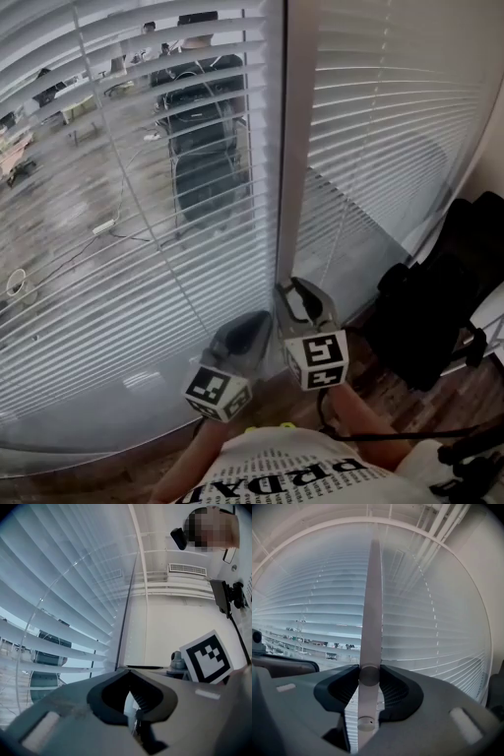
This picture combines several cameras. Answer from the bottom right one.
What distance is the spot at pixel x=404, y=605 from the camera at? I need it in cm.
That's 18.3 cm.
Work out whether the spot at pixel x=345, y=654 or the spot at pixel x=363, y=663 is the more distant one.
the spot at pixel x=345, y=654
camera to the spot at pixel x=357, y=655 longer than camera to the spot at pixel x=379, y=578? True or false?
true
